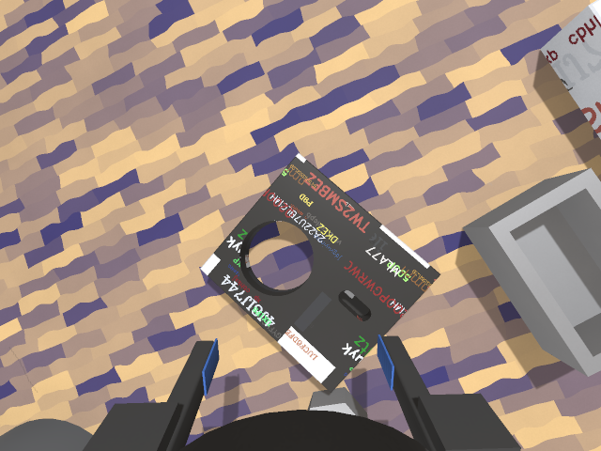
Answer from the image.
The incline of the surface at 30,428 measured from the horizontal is 90 degrees.
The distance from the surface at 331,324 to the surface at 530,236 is 0.112 m.
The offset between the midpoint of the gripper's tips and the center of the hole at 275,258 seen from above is 0.036 m.
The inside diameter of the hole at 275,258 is 0.040 m.
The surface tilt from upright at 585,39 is 0 degrees.
